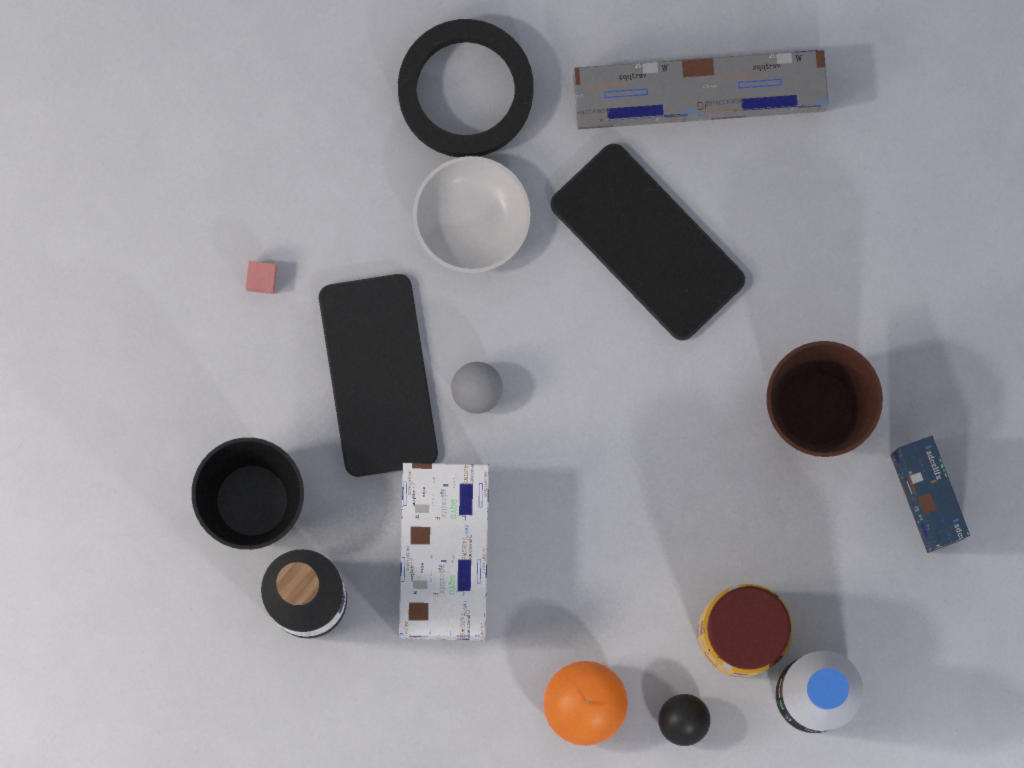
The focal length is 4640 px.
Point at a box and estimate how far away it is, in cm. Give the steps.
Pixel: (929, 494)
Edge pixels: (910, 443), (948, 544)
Span in pixels = √((948 − 910)² + (544 − 443)²) = 108 px
Physical span ≈ 8.1 cm
Depth = focal length × physical span / span in pixels = 4640 × 8.1 / 108 = 348.0 cm
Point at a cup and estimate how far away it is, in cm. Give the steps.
Pixel: (247, 493)
Edge pixels: (191, 493), (303, 493)
Span in pixels = 303 − 191 = 112 px
Physical span ≈ 8.4 cm
Depth = focal length × physical span / span in pixels = 4640 × 8.4 / 112 = 348.0 cm
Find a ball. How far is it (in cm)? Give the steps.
Pixel: (477, 387)
Edge pixels: (451, 388), (502, 388)
Span in pixels = 502 − 451 = 51 px
Physical span ≈ 3.9 cm
Depth = focal length × physical span / span in pixels = 4640 × 3.9 / 51 = 354.8 cm
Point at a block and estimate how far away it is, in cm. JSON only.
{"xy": [261, 277], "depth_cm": 355.3}
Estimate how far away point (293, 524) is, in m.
3.475
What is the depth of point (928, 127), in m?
3.591
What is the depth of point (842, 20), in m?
3.598
